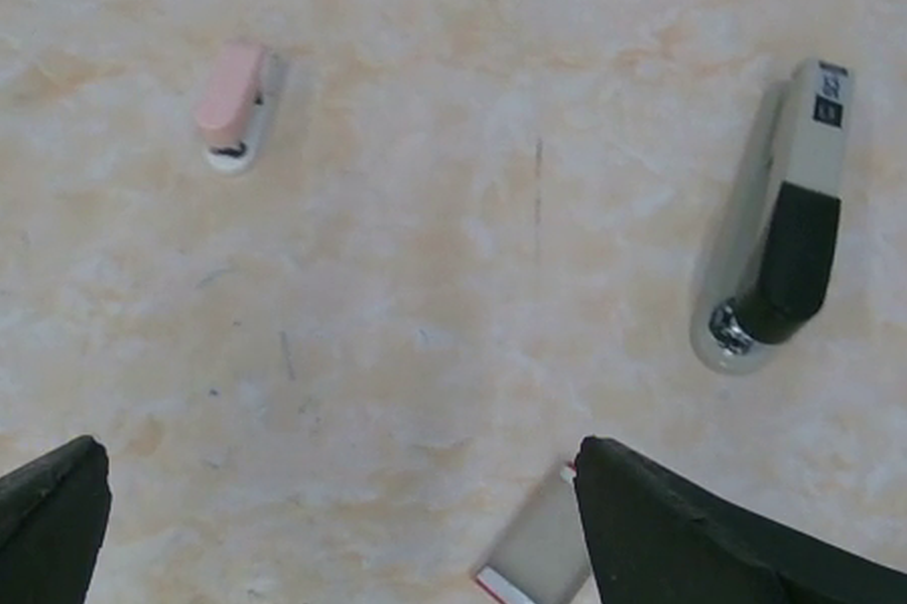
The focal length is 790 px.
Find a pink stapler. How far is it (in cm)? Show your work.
Position in the image: (238, 101)
Edges: (214, 168), (256, 44)
Apparent span = sqrt((256 - 214)^2 + (168 - 44)^2) = 131 px
Physical span ≈ 6.4 cm
Depth = focal length * physical span / apparent span = 790 * 6.4 / 131 = 38.6 cm
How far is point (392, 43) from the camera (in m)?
0.419
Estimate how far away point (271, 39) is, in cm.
42.4
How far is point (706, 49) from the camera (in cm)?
40.7
